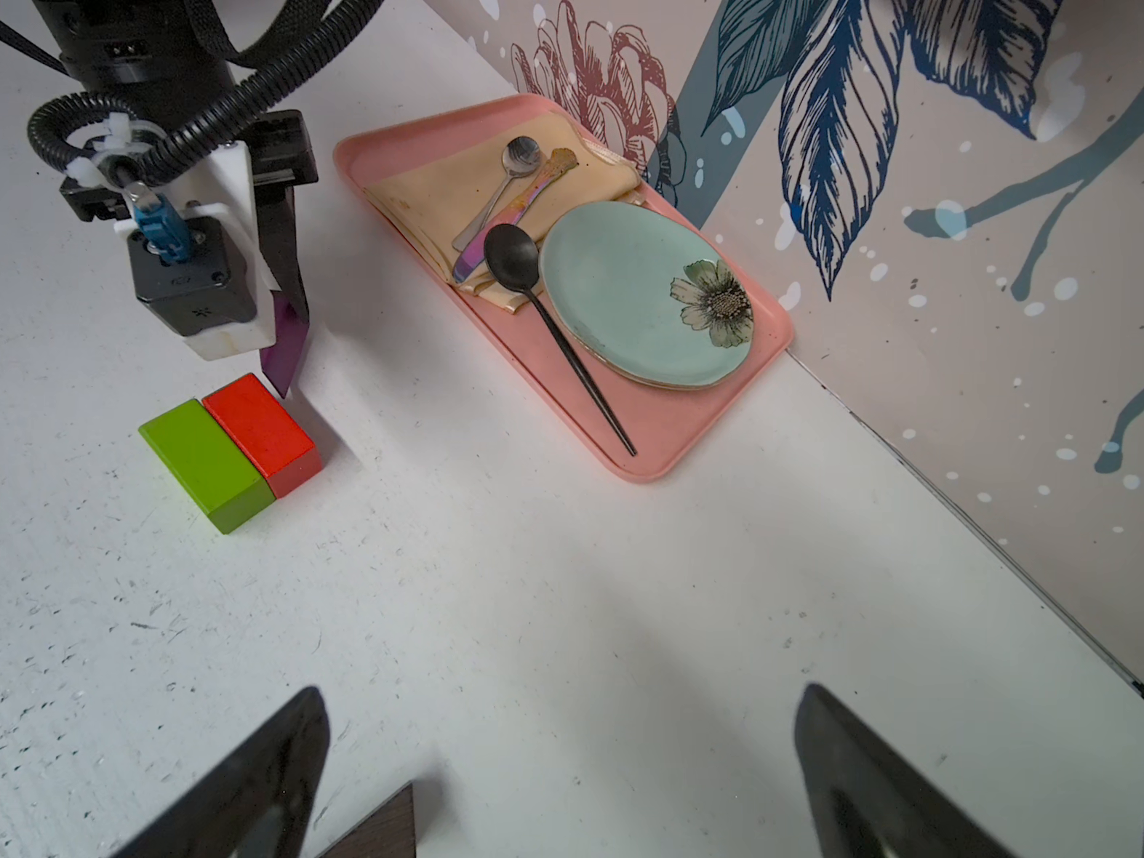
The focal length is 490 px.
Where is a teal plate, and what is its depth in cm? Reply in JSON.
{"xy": [648, 295], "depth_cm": 43.8}
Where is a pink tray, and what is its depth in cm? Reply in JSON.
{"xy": [667, 419], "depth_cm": 38.5}
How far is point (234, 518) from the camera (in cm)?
26.1
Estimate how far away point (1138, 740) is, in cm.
37.1
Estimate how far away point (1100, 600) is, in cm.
41.4
